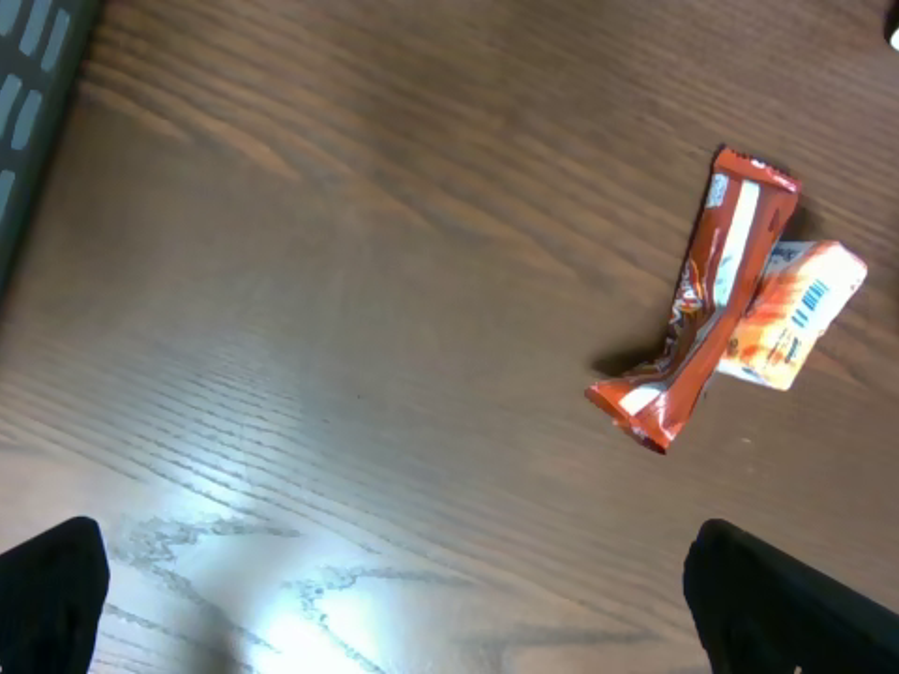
Exercise: find the lateral displacement from the fingertips to the packet at (811,279). [cm]
20.5 to the right
how far is the hand from the red-orange candy bar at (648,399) at the finger tips
[cm] Number only.
25.4
How far does the hand have to reach forward to get level with the packet at (811,279), in cm? Number only.
20.8
